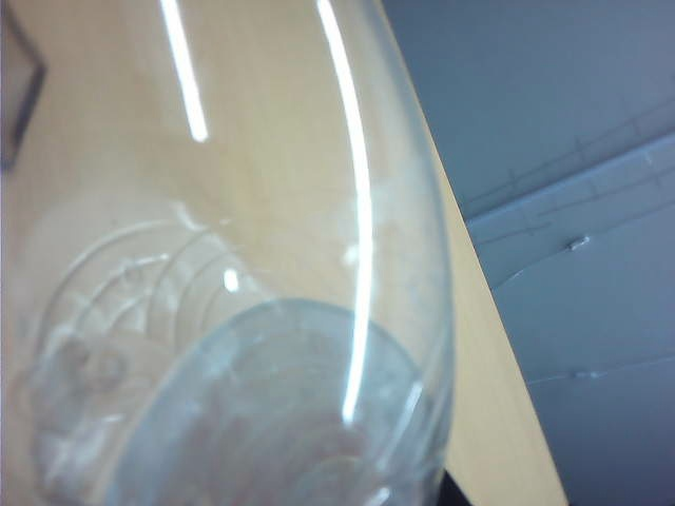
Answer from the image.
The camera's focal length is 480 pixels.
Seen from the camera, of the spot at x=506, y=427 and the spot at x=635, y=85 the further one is the spot at x=635, y=85.
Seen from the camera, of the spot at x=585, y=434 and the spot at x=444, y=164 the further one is the spot at x=444, y=164.
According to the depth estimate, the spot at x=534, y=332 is 166 cm from the camera.
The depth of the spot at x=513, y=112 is 168 cm.
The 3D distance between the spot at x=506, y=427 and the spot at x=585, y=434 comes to 131 cm.
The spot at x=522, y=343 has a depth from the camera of 168 cm.
